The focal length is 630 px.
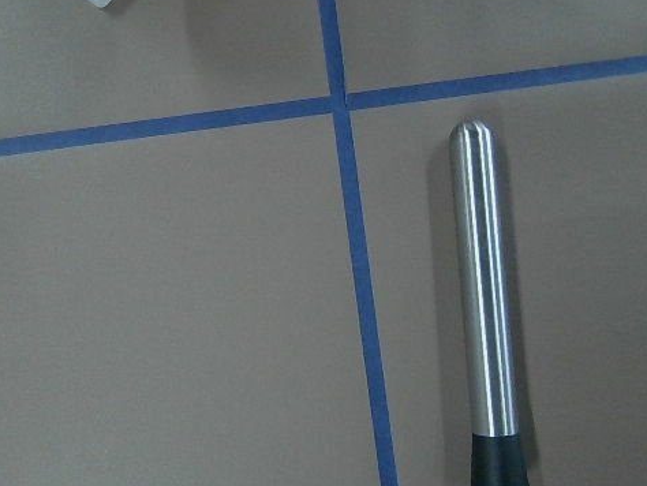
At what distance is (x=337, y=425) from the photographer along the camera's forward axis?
36.5cm

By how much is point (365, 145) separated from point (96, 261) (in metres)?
0.170

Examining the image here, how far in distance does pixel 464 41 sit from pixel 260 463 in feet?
0.890

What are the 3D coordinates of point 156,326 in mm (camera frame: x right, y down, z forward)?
(-97, 49, 364)

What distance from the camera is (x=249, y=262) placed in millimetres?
367

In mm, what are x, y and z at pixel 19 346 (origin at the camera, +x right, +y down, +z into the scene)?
(-177, 60, 362)

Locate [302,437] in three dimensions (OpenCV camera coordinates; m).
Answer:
(-0.012, 0.113, 0.365)

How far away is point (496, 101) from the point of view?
1.226 feet

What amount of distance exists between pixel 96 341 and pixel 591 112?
0.316 m

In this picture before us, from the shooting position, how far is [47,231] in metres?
0.364

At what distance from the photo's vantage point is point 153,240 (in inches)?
14.39

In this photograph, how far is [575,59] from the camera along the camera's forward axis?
376mm

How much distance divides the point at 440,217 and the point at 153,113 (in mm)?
176

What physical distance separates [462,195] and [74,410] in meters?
0.254

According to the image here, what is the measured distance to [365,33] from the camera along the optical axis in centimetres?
37.3

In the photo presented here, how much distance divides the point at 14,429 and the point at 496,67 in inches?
13.77

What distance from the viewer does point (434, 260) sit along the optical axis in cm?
37.0

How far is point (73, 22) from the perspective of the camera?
36.8 cm
